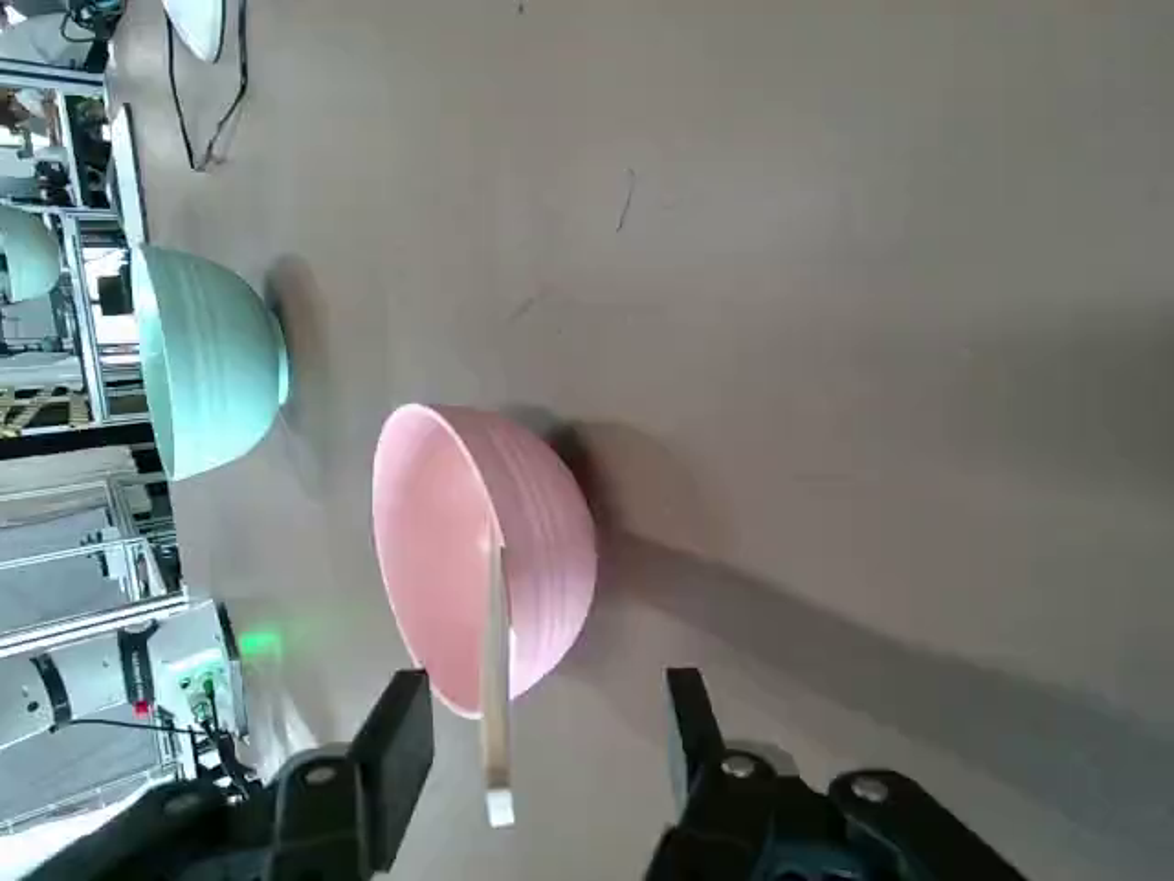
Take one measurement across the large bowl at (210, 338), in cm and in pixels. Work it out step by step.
Actual size ≈ 16.5 cm
Edges: (199, 258), (228, 461)
Apparent size = √((228 - 199)² + (461 - 258)²) = 205 px
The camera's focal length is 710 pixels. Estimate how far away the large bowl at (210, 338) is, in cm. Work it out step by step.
Distance from the camera = focal length × actual size / apparent size = 710 × 16.5 / 205 = 57.1 cm
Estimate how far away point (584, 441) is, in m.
0.28
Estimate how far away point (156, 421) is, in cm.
65.9
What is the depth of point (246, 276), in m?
0.70
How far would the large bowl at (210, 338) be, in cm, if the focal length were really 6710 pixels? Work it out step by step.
Distance from the camera = focal length × actual size / apparent size = 6710 × 16.5 / 205 = 540.1 cm
